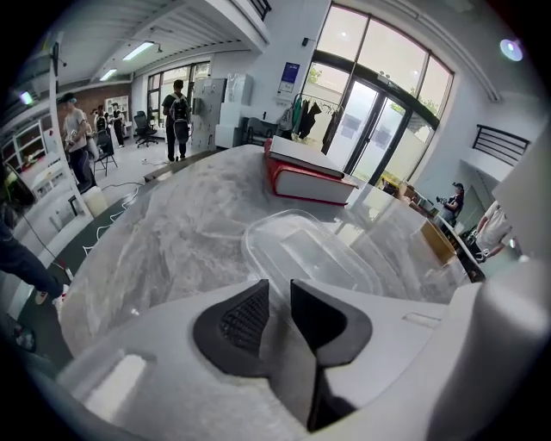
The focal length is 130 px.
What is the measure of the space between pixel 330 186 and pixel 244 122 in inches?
119.57

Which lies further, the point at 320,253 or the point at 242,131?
the point at 242,131

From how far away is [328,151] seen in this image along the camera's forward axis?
9.358ft

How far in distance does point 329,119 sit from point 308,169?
10.301 ft

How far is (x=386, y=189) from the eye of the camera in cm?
260.7

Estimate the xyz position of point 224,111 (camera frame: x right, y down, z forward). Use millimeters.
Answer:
(-1085, -2182, 2132)

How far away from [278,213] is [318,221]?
0.069 m

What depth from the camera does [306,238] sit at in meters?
0.179

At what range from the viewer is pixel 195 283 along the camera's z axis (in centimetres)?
10.2

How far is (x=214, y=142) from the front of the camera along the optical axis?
8.486 ft

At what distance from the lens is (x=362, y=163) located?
9.128ft

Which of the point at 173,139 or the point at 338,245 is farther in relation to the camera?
the point at 173,139

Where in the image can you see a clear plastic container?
(314, 258)

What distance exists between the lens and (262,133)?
2.335 m

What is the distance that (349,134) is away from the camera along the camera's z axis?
251.1 centimetres

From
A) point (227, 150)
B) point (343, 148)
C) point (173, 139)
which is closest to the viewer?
point (227, 150)

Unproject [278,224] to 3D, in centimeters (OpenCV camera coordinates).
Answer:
(0.2, 1.0, 18.5)

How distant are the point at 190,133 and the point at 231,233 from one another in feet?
12.398
